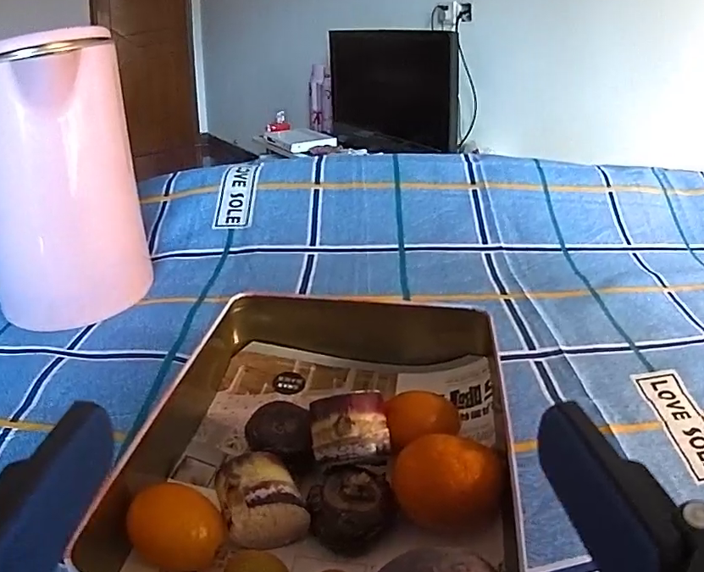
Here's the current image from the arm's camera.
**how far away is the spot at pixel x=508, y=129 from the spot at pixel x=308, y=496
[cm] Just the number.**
167.6

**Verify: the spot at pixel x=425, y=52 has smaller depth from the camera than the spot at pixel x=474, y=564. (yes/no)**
no

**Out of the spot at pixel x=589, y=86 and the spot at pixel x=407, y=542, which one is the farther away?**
spot at pixel x=589, y=86

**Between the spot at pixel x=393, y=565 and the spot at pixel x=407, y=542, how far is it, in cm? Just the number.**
5.2

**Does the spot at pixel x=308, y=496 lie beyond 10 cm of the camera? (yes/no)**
yes

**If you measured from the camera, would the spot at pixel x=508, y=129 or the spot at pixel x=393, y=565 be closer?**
spot at pixel x=393, y=565

